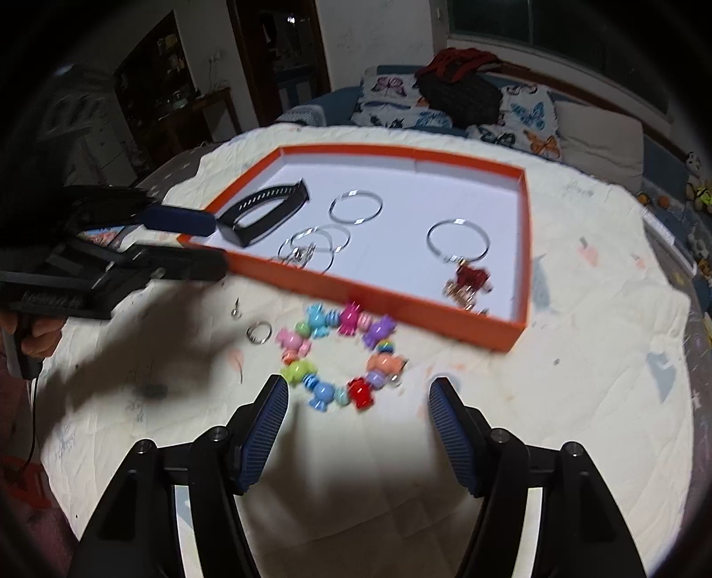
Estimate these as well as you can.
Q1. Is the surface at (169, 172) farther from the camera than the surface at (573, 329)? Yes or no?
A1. yes

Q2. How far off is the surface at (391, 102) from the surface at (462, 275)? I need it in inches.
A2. 61.0

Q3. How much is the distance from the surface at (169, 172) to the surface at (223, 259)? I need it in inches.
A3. 23.8

